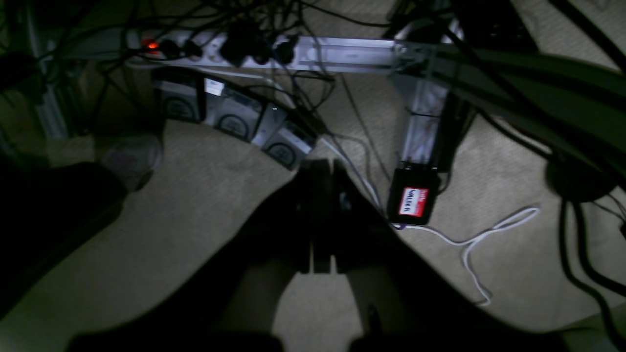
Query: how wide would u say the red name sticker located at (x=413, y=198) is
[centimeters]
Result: It's about 5.6 cm across.
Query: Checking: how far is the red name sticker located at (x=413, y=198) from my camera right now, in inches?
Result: Roughly 23.6 in.
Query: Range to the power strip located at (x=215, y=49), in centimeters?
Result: I'd say 45.8 cm.
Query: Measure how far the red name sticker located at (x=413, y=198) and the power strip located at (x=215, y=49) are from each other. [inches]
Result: Best guess: 19.5 in.
